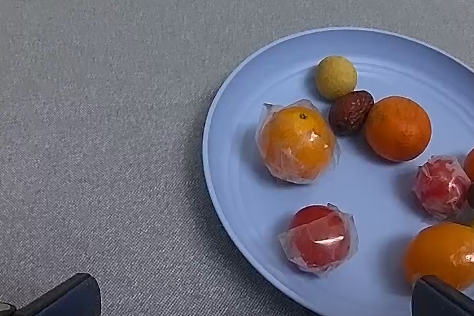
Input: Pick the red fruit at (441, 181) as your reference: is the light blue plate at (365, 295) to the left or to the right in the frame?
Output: Left
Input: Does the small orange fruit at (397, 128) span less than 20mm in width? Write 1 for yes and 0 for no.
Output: 0
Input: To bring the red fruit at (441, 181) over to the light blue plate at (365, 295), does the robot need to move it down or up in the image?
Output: Down
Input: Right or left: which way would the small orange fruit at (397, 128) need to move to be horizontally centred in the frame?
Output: Left
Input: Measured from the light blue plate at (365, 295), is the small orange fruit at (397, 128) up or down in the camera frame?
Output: Up
